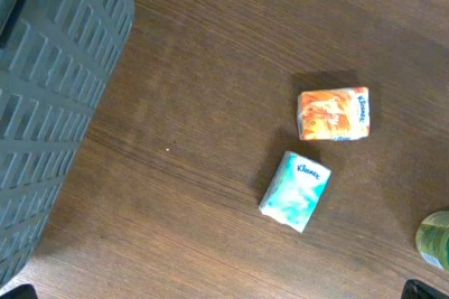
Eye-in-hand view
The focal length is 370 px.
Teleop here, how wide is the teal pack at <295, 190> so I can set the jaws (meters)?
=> 0.053
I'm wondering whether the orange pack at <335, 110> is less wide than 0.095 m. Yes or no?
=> Yes
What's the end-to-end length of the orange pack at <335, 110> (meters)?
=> 0.078
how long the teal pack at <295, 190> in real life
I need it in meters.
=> 0.075
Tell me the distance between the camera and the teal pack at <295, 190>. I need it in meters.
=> 0.393
